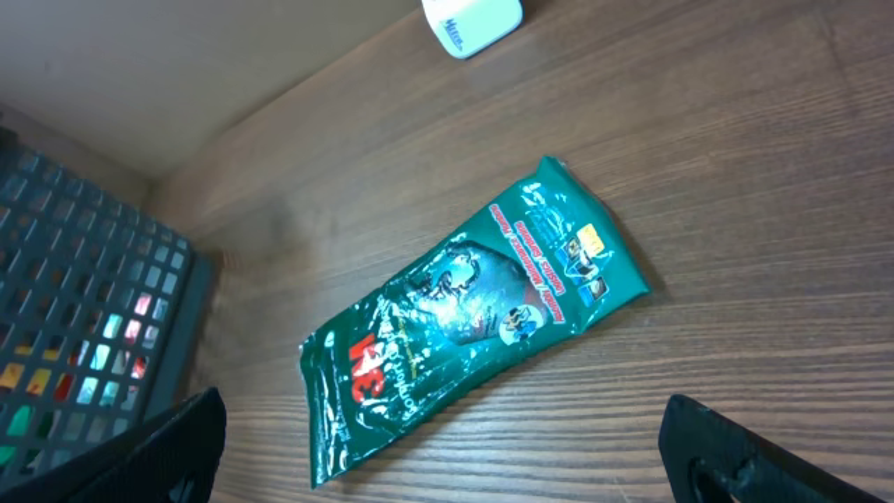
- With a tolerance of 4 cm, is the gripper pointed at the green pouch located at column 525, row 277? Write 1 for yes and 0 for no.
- 0
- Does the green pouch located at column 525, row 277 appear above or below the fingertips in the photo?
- In the photo, the green pouch located at column 525, row 277 is above the fingertips.
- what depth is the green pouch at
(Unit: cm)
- Its depth is about 32.3 cm.
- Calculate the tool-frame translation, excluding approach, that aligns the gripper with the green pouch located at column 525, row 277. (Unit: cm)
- Move 5.8 cm right and 8.0 cm down.
